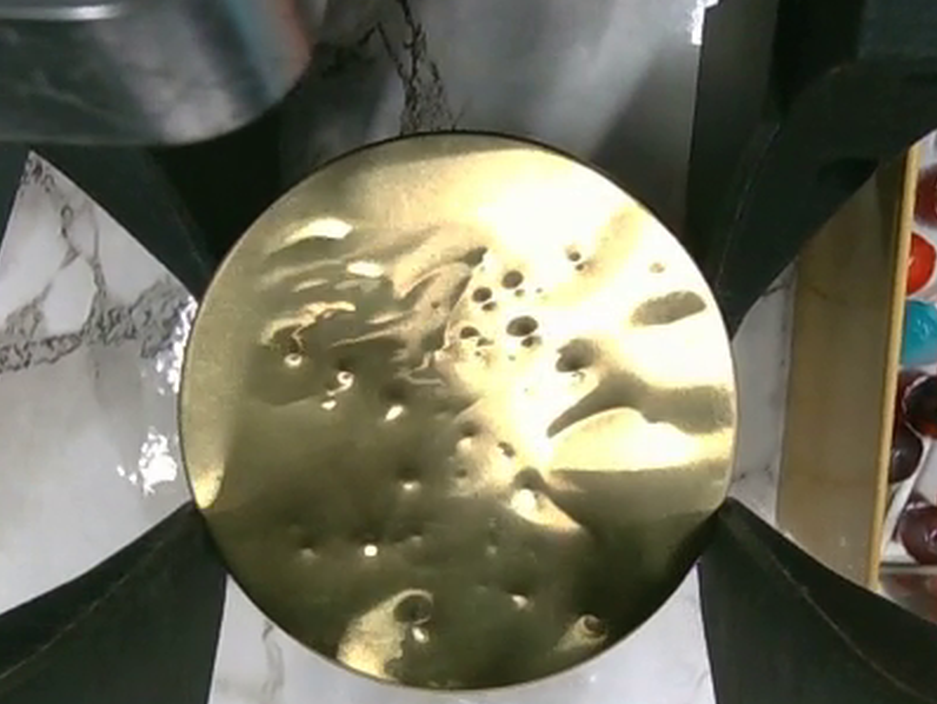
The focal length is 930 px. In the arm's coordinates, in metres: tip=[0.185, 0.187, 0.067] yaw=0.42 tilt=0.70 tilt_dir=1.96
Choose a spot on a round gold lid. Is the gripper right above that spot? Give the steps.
Round gold lid: at (462, 406)
Where the gripper would land: (465, 522)
Gap right in the picture: about 0.000 m
Gap up in the picture: about 0.021 m
Picture right, in the arm's axes = (cos(yaw), sin(yaw)) = (cos(0.42), sin(0.42)) = (0.913, 0.408)
Picture up, in the arm's axes = (-sin(yaw), cos(yaw)) = (-0.408, 0.913)
Move = gap right * picture right + gap up * picture up = 0.000 * (0.913, 0.408) + 0.021 * (-0.408, 0.913) = (-0.009, 0.019) m
Target = tip + move = (0.185, 0.187) + (-0.009, 0.019) = (0.176, 0.206) m
Length of the move = sqrt((-0.009)^2 + 0.019^2) = 0.021 m
Lined up (within 0.02 m)? 0.021 >= 0.02, so no
